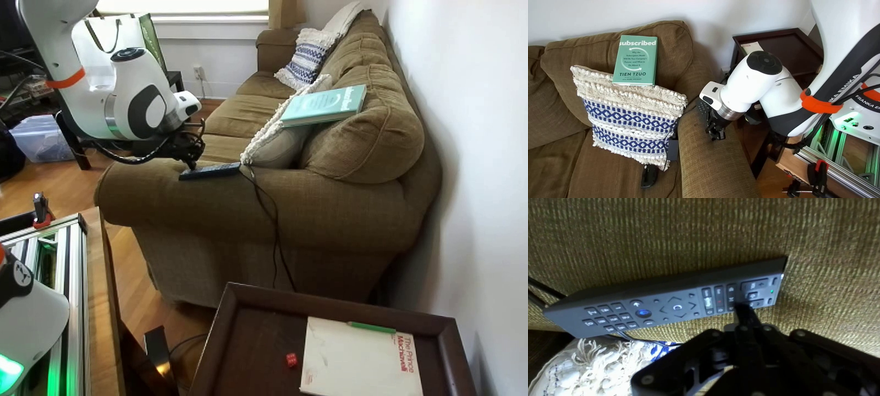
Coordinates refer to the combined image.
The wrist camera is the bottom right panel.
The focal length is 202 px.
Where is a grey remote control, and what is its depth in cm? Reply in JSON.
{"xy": [668, 304], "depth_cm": 14.9}
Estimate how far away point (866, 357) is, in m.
0.099
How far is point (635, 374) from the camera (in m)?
0.088
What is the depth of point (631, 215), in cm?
13.8
